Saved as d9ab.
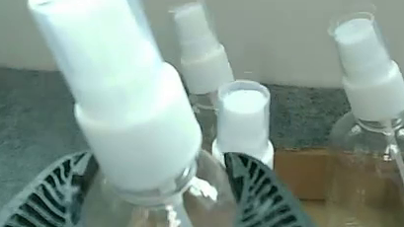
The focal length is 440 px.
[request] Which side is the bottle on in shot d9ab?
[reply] Right.
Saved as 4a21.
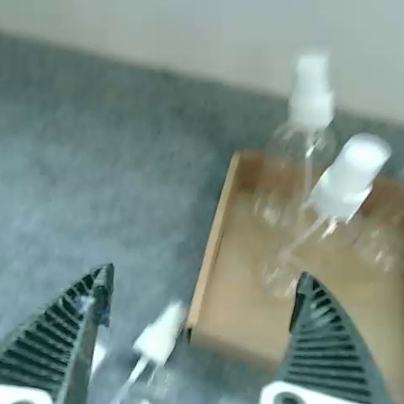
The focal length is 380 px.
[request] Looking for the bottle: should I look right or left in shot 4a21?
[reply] Right.
